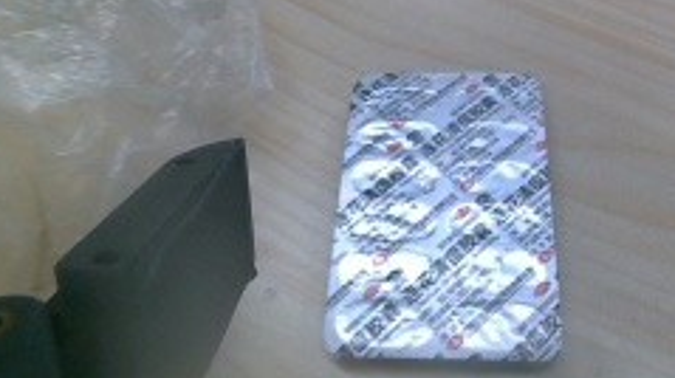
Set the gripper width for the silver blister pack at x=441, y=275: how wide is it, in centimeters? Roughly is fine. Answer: approx. 6 centimeters
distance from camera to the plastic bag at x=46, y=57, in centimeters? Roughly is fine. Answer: approx. 14 centimeters
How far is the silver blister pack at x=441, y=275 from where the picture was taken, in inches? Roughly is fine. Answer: approx. 6 inches
